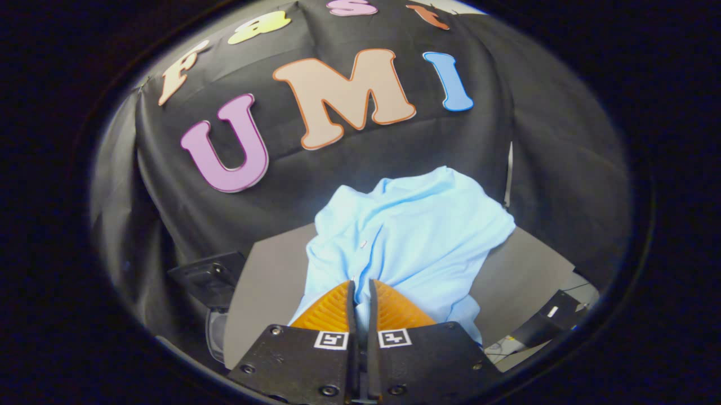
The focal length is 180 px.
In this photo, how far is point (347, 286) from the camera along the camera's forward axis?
0.130m

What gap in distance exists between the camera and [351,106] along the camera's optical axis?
1.354 ft

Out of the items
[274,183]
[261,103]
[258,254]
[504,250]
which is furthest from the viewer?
[274,183]

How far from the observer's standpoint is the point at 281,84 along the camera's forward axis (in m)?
0.336

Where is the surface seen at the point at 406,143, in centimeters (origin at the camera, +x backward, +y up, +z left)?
(-50.1, 22.5, -12.1)

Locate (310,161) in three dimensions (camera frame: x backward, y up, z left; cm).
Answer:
(-48.2, 15.4, 15.3)

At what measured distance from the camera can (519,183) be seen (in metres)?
0.749

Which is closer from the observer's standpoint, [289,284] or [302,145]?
[289,284]

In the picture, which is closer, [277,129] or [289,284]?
[289,284]

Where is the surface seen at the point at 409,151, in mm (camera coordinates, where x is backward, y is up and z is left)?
(-517, 202, -132)

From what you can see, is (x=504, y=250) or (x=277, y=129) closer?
(x=504, y=250)

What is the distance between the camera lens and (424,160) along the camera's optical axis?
54.2 centimetres

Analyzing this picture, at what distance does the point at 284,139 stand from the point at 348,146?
181 mm

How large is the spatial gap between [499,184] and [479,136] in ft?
1.031

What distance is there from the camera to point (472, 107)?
460 millimetres

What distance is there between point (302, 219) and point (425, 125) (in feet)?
1.670

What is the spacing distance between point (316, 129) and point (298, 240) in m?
0.334

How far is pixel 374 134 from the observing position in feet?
1.549

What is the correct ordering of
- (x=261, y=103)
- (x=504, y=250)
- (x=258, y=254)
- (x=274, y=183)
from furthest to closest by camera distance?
(x=274, y=183) → (x=261, y=103) → (x=258, y=254) → (x=504, y=250)

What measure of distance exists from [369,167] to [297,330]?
0.506 m

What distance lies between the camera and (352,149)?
0.485 meters

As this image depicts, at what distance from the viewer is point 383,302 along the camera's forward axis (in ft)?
0.344

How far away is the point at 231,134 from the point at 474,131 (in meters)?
0.781
